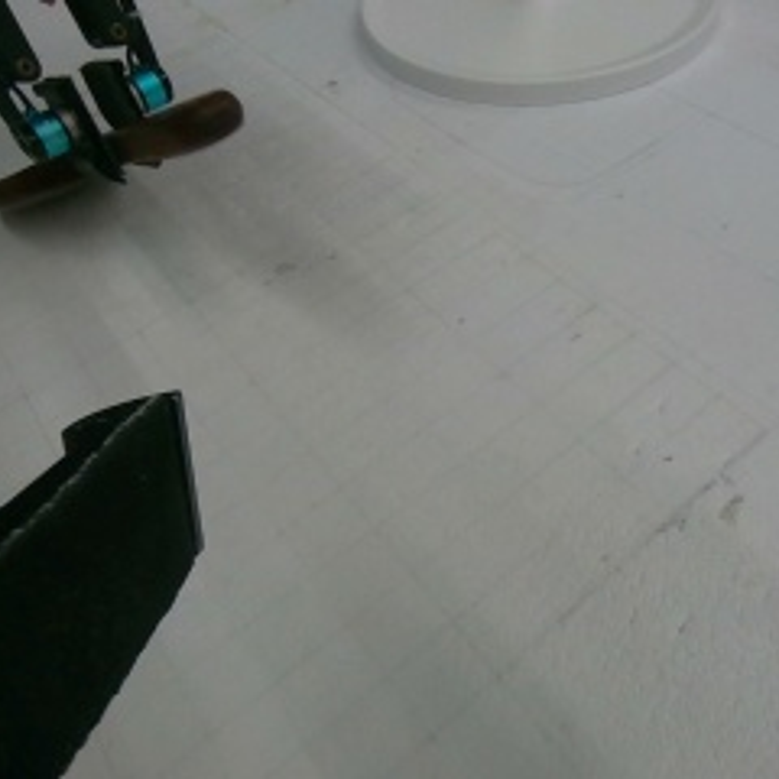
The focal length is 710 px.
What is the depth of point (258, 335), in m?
0.279
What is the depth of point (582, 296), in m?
0.276
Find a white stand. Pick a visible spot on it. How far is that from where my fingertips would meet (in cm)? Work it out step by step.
Where the fingertips would meet: at (509, 430), depth ≈ 11.2 cm
White stand: at (507, 53), depth ≈ 37.1 cm
Ahead = object depth - fingertip depth = 37.1 - 11.2 = 25.9 cm
Right of the fingertips ≈ 2.0 cm
Down from the fingertips ≈ -18.3 cm
Total distance = sqrt(ahead^2 + right^2 + down^2) = sqrt(25.9^2 + 2.0^2 + (-18.3)^2) = 31.8 cm
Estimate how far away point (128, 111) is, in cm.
26.6
